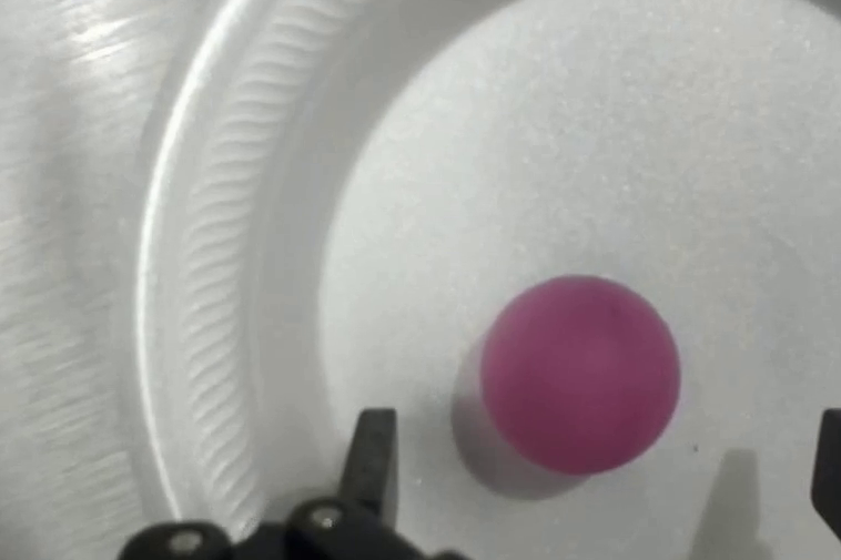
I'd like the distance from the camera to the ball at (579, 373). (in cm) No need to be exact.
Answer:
15
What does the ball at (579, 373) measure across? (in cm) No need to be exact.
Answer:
4
